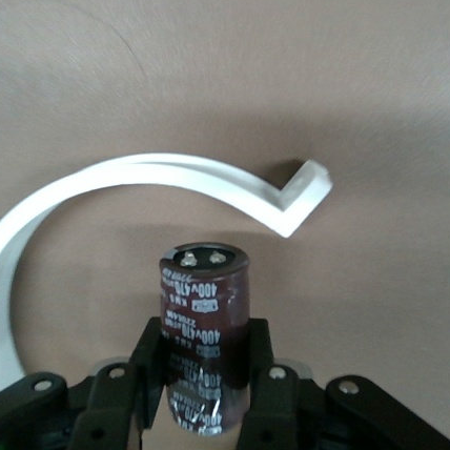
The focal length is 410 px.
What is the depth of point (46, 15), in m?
0.15
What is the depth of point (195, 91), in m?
0.16
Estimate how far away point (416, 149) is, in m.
0.16
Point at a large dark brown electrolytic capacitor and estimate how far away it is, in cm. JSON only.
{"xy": [204, 275], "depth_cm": 12.9}
